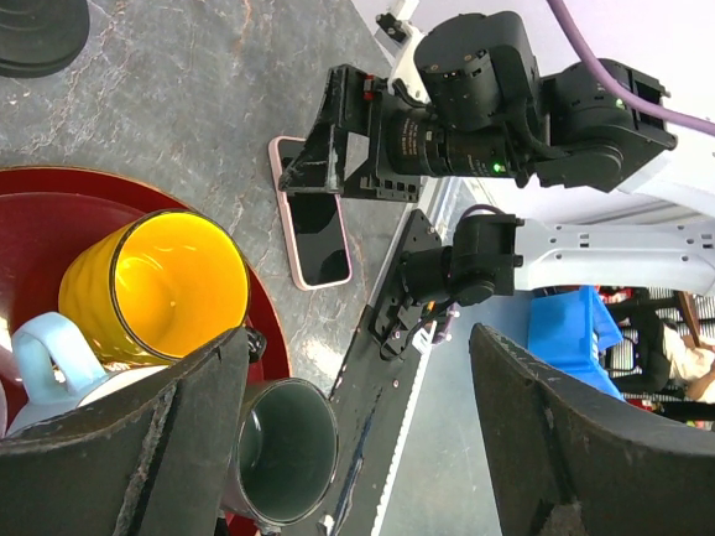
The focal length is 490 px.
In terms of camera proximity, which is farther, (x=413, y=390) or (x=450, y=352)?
(x=450, y=352)

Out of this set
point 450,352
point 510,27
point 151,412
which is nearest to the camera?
point 151,412

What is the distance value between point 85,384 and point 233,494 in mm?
119

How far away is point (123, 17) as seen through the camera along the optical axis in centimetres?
37.4

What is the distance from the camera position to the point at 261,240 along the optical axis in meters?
0.44

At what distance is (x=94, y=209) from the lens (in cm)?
32.6

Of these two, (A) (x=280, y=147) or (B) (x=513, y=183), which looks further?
(B) (x=513, y=183)

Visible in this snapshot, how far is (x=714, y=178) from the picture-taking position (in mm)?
342

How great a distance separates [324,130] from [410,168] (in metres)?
0.08

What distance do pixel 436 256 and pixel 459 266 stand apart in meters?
0.05

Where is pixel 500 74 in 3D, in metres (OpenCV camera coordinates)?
(0.092, -0.124, 0.310)

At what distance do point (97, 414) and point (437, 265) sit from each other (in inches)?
19.21

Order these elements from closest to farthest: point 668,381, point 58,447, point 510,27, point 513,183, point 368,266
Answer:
point 58,447, point 510,27, point 368,266, point 513,183, point 668,381

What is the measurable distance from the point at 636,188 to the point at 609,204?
49.6cm

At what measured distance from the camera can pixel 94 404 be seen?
8.9 cm

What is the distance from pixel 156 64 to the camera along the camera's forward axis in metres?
0.39

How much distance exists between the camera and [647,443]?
0.204 ft

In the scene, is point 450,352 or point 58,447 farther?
point 450,352

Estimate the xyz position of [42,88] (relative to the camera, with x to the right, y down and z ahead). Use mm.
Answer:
(-208, -119, 321)

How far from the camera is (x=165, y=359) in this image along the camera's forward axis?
26.1cm

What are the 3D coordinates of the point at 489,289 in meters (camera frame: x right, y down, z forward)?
(0.137, 0.022, 0.500)

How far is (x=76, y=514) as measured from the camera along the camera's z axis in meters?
0.06

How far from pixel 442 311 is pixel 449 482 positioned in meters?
0.22
